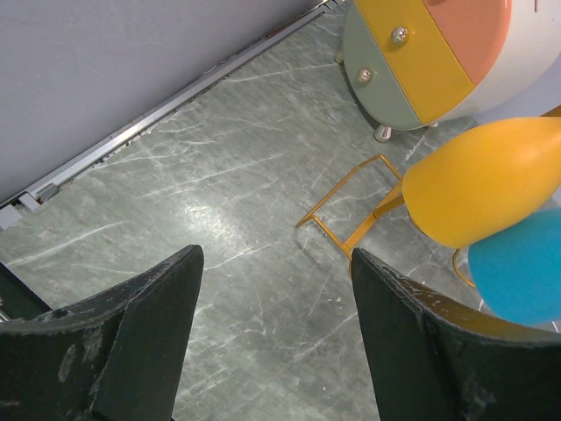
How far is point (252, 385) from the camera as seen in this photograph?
1.168ft

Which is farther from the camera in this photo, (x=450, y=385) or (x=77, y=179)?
(x=77, y=179)

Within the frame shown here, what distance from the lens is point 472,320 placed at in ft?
0.252

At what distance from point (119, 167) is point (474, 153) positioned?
35.0 centimetres

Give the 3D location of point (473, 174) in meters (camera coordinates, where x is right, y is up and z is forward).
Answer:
(0.132, 0.026, 0.231)

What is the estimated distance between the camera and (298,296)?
0.409 metres

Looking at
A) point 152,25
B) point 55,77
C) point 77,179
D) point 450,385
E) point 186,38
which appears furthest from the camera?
point 186,38

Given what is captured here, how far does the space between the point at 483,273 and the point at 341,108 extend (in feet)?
1.168

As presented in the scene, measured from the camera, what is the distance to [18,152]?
12.64 inches

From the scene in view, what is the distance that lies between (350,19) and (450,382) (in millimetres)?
554

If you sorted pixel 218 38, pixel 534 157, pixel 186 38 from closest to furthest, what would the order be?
1. pixel 534 157
2. pixel 186 38
3. pixel 218 38

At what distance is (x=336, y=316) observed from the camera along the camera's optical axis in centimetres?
41.8

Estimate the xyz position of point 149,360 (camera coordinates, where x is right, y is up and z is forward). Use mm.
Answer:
(-37, -42, 97)

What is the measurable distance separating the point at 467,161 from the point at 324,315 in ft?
0.819

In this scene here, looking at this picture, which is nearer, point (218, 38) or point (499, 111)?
point (218, 38)

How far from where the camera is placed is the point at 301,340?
0.392 metres

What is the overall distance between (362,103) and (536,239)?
1.163 feet

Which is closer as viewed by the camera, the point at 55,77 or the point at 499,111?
the point at 55,77

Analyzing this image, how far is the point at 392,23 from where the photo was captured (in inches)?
17.67

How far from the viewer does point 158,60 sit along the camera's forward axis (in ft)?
1.281

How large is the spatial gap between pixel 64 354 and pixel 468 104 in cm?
49.4

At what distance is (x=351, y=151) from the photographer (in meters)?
0.522

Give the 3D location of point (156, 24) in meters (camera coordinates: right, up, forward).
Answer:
(-0.125, 0.190, 0.343)
